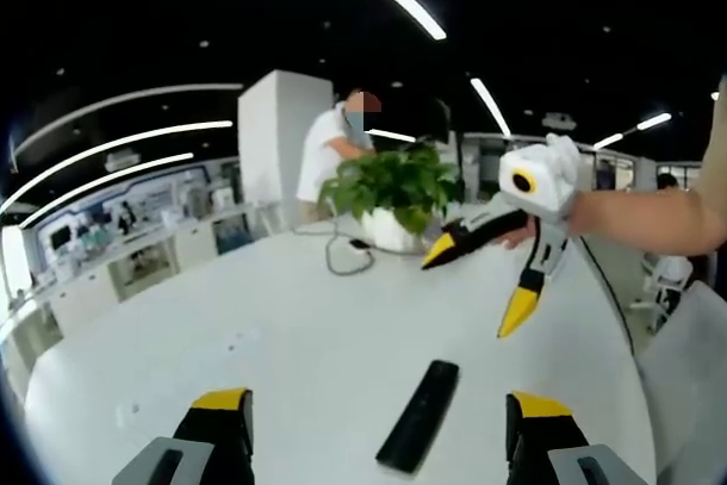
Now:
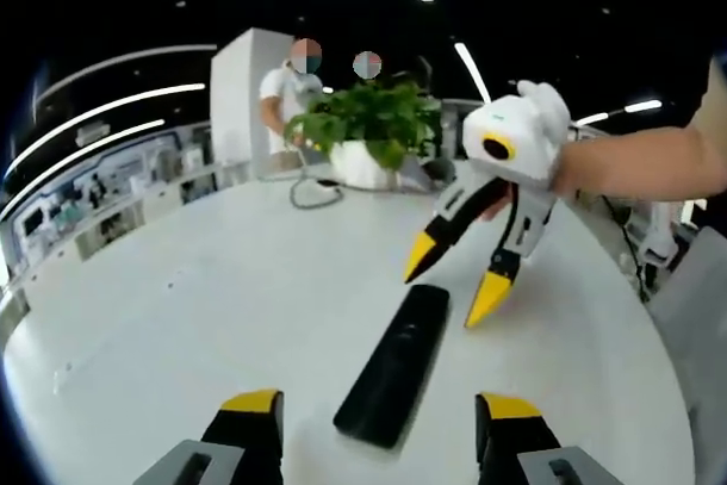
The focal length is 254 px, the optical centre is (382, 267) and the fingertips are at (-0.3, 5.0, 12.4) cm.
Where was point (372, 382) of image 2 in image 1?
[402, 429]
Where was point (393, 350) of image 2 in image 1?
[416, 410]
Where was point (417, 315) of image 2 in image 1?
[433, 387]
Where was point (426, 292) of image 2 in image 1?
[440, 368]
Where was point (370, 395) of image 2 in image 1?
[399, 437]
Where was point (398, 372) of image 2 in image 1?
[419, 421]
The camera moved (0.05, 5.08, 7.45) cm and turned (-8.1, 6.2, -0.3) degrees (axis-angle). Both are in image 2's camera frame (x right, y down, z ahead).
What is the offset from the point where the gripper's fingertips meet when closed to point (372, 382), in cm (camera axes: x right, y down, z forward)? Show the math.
Match in image 1: (402, 429)
Lens distortion: too large to triangulate
Estimated depth: about 14.6 cm
Right of the camera: about -0.6 cm
Down from the camera: about 7.1 cm
Offset = (right, down, depth) - fingertips = (-0.6, 7.1, 14.6) - (-0.3, 5.0, 12.4) = (-0.3, 2.1, 2.2) cm
Would closing now pinch that exact spot? no
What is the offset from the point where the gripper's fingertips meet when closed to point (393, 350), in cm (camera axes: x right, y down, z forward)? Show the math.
Match in image 1: (416, 410)
Lens distortion: too large to triangulate
Estimated depth: about 16.7 cm
Right of the camera: about 0.8 cm
Down from the camera: about 5.7 cm
Offset = (right, down, depth) - fingertips = (0.8, 5.7, 16.7) - (-0.3, 5.0, 12.4) = (1.1, 0.7, 4.3) cm
Would closing now pinch that exact spot? no
